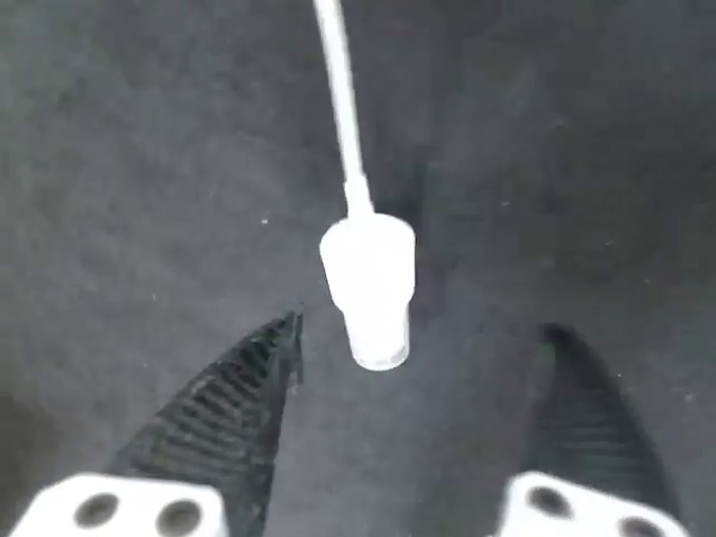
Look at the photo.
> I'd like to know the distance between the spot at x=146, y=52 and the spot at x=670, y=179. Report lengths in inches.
5.4 inches.
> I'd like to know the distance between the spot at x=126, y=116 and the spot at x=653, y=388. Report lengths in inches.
6.8 inches.
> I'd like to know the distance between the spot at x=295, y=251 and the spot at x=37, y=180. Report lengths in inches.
3.0 inches.
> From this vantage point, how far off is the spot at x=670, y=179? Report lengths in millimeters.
132 millimeters.
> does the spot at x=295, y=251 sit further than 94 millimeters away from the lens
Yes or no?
Yes.
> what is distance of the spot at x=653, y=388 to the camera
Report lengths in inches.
6.3 inches.
